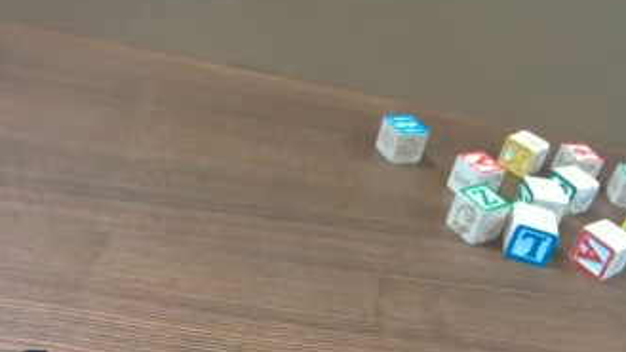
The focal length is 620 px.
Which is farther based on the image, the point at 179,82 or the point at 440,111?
the point at 440,111

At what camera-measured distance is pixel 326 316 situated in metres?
0.345

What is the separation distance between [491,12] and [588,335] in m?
0.328

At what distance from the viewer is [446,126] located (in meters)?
0.591

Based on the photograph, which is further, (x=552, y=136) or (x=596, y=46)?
(x=552, y=136)

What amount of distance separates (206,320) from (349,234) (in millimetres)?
122

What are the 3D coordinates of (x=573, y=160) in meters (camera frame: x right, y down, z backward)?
(0.230, -0.013, -0.526)

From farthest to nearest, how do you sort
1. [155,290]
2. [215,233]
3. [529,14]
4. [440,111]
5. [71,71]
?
[440,111] > [529,14] > [71,71] > [215,233] > [155,290]

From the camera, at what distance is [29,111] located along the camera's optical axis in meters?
0.462

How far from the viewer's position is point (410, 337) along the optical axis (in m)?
0.342

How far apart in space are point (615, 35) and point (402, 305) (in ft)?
1.296

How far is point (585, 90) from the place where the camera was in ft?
2.023

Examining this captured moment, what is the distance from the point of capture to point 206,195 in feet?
1.373

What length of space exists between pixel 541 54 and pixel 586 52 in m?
0.047

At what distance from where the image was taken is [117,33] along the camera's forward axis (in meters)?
0.598

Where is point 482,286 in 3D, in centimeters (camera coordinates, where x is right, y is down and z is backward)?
(11.0, 7.1, -39.4)

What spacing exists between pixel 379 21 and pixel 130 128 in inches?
10.05

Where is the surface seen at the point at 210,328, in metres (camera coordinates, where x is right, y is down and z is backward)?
(-0.052, 0.078, -0.323)

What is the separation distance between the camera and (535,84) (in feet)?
2.019

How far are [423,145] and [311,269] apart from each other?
177 mm

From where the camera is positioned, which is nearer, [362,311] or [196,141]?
[362,311]

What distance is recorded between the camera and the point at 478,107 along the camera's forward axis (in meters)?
0.630

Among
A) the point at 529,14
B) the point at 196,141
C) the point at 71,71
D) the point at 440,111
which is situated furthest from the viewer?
the point at 440,111
